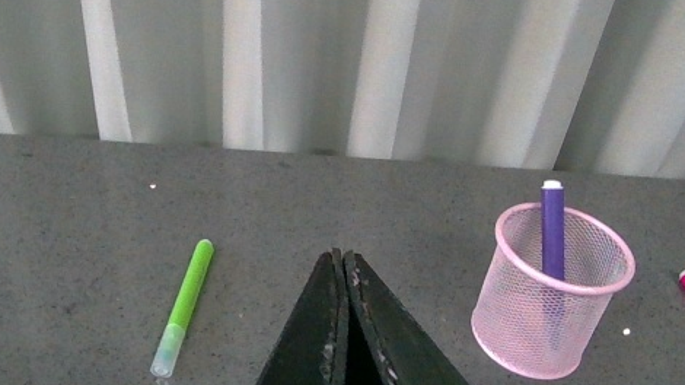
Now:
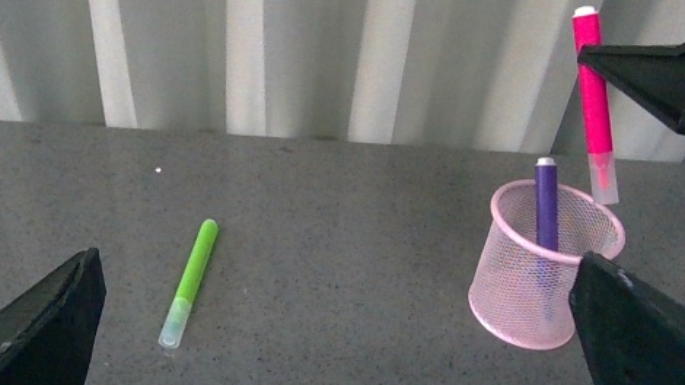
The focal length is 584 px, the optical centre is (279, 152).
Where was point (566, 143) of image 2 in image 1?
[570, 159]
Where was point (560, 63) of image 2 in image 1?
[565, 78]
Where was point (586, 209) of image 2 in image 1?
[594, 234]
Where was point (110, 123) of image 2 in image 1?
[103, 136]
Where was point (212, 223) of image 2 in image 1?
[207, 243]
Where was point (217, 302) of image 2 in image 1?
[212, 328]
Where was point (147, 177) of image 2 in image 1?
[142, 193]
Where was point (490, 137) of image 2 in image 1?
[493, 153]
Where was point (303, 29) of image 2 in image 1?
[302, 42]
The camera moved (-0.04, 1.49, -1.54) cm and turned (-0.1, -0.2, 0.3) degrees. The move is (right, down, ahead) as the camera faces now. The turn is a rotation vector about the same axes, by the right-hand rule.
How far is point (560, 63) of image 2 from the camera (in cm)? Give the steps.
Same point in image 1: (565, 78)
Lens distortion: small
With the camera's turn undone = (565, 78) rotated by (0.1, 0.2, -0.3) degrees = (567, 75)
Parallax in y = 75 - 63 = 12 px
Pixels from centre = 75 - 152 = -77 px
Depth = (focal length * move down - pixels from centre * move ahead) / parallax = (584 * 1.49 - (-77) * (-1.54)) / 12 = (870.16 - 118.58) / 12 = 751.58 / 12 = 62.6 cm
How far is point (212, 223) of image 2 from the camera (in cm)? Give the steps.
Same point in image 1: (207, 243)
Lens distortion: small
With the camera's turn undone = (207, 243) rotated by (0.1, 0.2, -0.3) degrees = (210, 242)
Parallax in y = 242 - 223 = 19 px
Pixels from centre = 242 - 152 = 90 px
Depth = (focal length * move down - pixels from centre * move ahead) / parallax = (584 * 1.49 - 90 * (-1.54)) / 19 = (870.16 - (-138.6)) / 19 = 1008.76 / 19 = 53.1 cm
